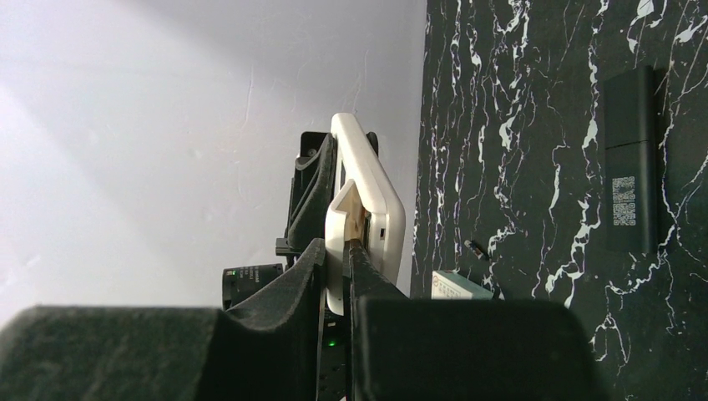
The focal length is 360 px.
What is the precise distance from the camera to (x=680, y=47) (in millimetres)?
277

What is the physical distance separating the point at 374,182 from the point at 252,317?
79 millimetres

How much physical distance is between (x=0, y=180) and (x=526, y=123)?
77.8 cm

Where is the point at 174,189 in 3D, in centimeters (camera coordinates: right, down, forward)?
(-31.6, -2.6, 63.1)

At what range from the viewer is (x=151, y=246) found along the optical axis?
63.3 centimetres

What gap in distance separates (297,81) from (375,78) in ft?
0.490

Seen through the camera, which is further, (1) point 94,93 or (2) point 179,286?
(2) point 179,286

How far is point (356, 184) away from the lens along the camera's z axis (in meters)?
0.145

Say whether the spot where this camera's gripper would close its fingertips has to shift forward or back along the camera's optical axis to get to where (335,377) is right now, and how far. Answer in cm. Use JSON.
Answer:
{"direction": "forward", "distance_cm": 18.3}

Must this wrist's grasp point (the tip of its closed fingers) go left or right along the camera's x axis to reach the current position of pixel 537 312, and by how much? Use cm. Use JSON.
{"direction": "right", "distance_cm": 2.5}

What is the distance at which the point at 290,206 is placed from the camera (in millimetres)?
278

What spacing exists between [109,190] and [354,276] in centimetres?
65.5

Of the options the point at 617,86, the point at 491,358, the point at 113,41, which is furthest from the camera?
the point at 113,41

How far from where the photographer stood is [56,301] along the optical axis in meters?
0.606

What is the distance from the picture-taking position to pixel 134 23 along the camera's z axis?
583mm

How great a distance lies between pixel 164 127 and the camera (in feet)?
2.015

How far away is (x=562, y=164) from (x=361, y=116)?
39.9cm

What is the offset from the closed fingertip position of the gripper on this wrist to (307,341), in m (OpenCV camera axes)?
(-0.003, 0.014, -0.066)

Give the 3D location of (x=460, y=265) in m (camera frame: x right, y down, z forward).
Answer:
(0.166, 0.096, 0.568)

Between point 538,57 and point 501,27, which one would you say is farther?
point 501,27

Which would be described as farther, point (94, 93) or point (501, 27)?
point (94, 93)

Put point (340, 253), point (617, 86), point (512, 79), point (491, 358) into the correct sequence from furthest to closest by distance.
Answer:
1. point (512, 79)
2. point (617, 86)
3. point (340, 253)
4. point (491, 358)

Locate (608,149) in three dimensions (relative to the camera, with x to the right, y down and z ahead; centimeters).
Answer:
(22.4, -4.8, 31.7)

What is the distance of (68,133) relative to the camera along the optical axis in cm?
58.0

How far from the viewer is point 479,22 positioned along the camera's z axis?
1.728 ft

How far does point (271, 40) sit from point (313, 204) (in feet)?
1.714

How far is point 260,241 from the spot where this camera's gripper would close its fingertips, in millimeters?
559
